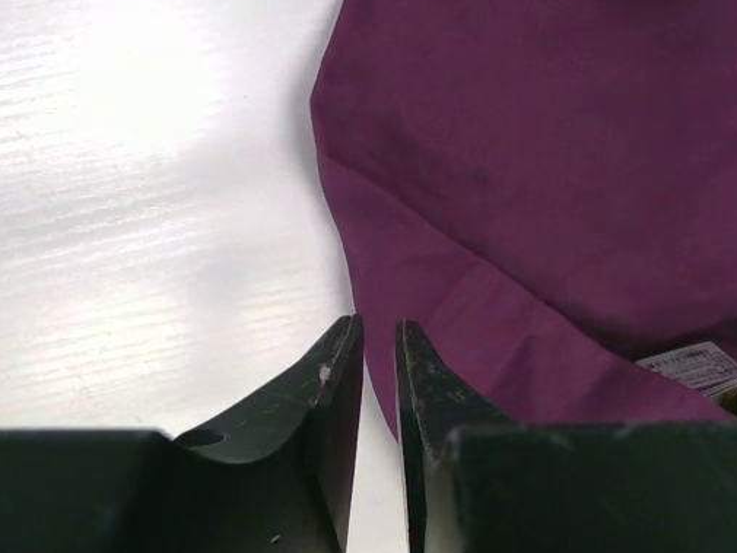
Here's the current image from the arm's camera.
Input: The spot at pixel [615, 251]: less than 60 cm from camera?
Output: yep
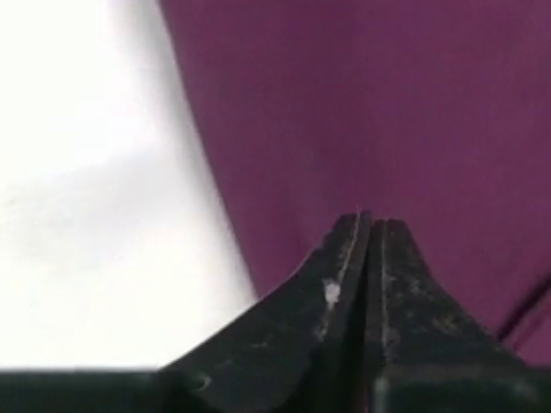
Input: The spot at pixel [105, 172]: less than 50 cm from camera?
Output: yep
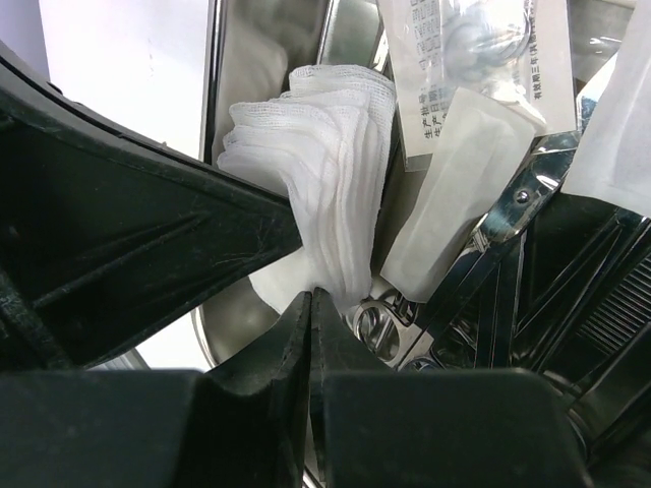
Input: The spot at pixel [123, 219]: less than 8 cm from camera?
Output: nope
